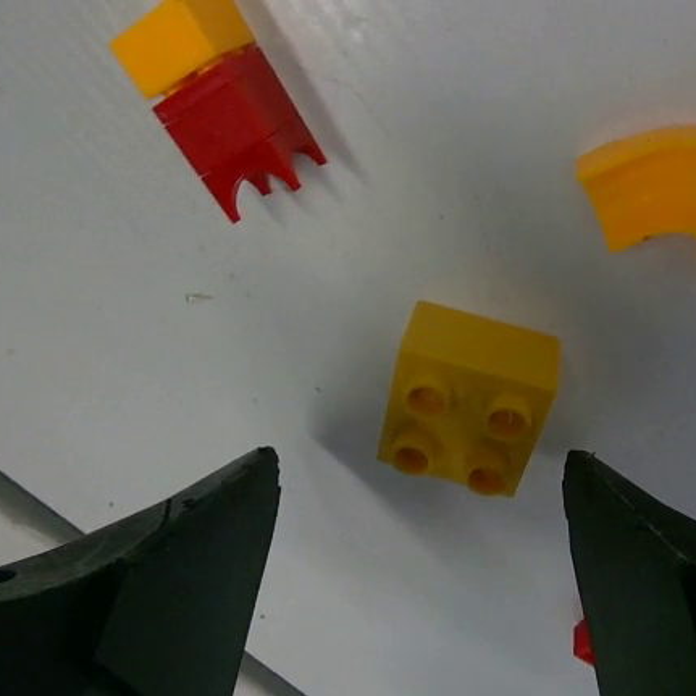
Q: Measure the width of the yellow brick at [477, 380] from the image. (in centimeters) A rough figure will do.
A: 3 centimeters
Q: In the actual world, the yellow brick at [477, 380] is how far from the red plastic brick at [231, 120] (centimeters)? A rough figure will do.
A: 6 centimeters
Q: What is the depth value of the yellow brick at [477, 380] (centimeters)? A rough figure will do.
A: 12 centimeters
